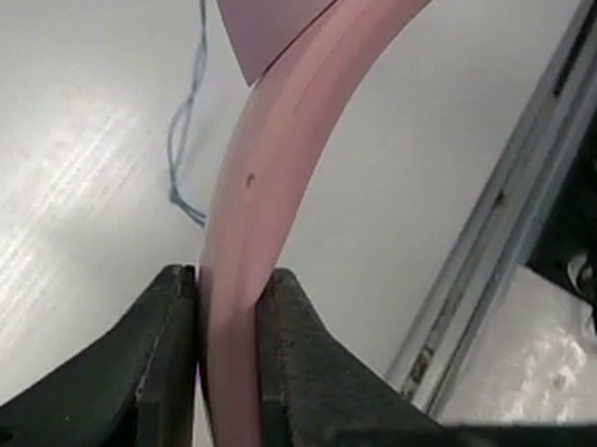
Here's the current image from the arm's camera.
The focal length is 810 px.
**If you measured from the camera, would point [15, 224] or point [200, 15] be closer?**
point [15, 224]

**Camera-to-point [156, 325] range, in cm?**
~11 centimeters

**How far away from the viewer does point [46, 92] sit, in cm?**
~48 centimeters

